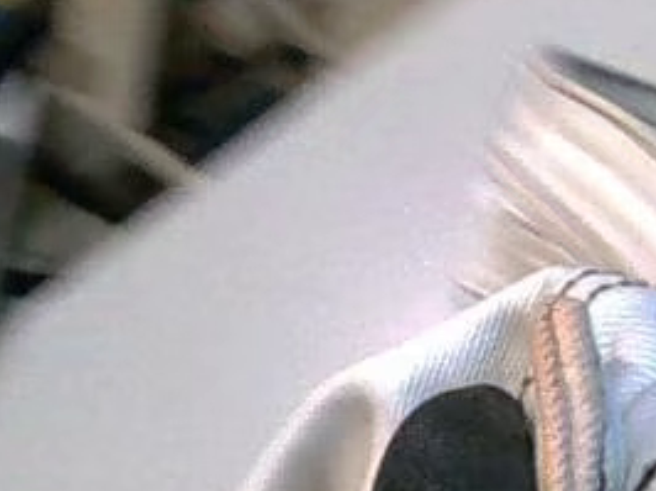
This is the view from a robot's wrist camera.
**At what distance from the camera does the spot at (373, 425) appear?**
11.0 centimeters

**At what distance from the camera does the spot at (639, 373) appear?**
7.9 centimeters

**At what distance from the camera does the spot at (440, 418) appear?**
7.6 centimeters

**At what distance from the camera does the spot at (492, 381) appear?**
10.2 centimeters

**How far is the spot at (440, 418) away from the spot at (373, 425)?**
3.5 centimeters

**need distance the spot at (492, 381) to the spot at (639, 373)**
2.5 centimeters

